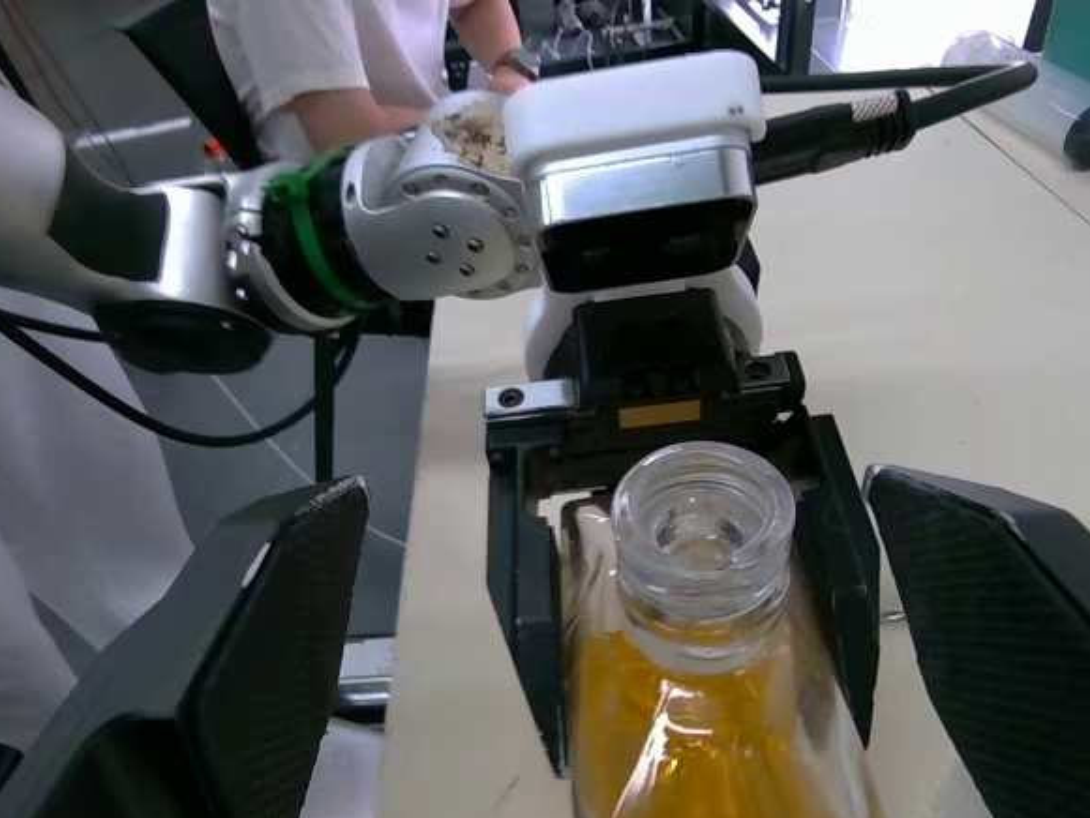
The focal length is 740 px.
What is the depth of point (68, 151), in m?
0.26
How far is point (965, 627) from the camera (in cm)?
7.9
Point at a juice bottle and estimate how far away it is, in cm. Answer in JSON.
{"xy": [723, 787], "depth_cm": 11.2}
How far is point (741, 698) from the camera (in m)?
0.12
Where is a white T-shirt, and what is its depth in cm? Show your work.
Position in the image: (284, 47)
Edges: (233, 81), (443, 81)
Size in pixels = 443 − 233 = 210 px
True size ≈ 25.6 cm
Distance = focal length × true size ÷ size in pixels = 740 × 25.6 ÷ 210 = 90.2 cm
